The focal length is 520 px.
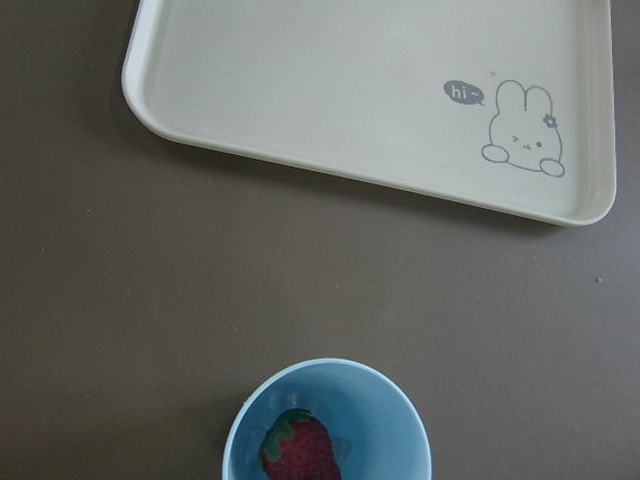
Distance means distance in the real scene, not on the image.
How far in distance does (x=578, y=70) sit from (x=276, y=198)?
24.1 centimetres

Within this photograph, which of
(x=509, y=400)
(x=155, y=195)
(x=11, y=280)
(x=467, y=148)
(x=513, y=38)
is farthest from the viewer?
(x=513, y=38)

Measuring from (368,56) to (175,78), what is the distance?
121mm

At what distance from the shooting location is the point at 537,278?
1.064 ft

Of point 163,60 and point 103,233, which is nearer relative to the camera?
point 103,233

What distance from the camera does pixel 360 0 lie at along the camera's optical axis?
1.124 ft

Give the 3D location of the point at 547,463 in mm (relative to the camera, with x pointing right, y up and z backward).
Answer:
(128, -126, -296)

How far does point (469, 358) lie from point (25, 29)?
0.308m

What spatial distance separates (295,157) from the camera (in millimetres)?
295

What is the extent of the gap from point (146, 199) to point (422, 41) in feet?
0.674

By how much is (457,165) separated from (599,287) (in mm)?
118

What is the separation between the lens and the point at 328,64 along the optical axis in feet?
1.065

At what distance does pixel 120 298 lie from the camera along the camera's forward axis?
0.856 ft

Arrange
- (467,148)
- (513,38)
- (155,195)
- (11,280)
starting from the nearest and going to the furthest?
1. (11,280)
2. (155,195)
3. (467,148)
4. (513,38)

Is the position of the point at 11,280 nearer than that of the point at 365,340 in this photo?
Yes

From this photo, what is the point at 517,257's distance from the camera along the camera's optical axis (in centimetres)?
32.4

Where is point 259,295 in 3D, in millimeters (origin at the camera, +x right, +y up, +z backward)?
(-32, -30, -279)

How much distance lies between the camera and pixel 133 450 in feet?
0.803

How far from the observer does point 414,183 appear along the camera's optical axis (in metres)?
0.310

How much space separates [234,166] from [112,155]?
6.5 cm

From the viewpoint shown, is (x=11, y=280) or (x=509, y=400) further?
(x=509, y=400)

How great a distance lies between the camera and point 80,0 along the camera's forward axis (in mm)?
295

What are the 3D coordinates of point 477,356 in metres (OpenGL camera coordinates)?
(0.091, -0.067, -0.302)
